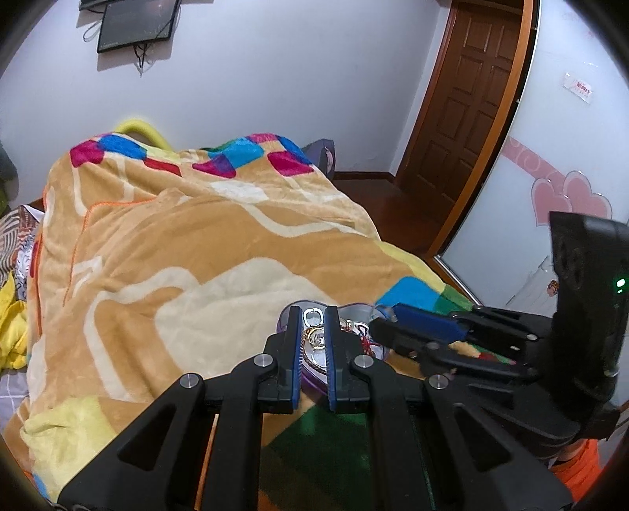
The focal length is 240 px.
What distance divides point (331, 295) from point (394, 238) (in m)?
1.336

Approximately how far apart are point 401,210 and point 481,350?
5.655 feet

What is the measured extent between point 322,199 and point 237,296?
0.403 m

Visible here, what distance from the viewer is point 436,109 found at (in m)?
1.524

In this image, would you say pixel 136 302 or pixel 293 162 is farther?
pixel 293 162

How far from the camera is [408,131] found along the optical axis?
6.003 ft

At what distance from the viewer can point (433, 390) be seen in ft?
0.200

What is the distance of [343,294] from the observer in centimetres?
26.7

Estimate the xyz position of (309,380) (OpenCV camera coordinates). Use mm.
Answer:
(-4, 95, 163)

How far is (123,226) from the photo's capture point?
11.29 inches

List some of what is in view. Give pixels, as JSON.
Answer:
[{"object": "small square-faced silver ring", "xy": [313, 317]}]

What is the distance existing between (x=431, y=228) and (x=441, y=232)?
61.2 cm

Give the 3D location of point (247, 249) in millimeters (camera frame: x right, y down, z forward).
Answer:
(-79, -5, 275)

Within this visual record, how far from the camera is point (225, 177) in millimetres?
606

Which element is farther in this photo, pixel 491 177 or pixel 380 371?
pixel 491 177

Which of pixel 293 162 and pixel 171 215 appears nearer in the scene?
pixel 171 215

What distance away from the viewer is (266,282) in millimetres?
259

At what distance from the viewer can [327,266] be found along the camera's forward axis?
0.295 metres
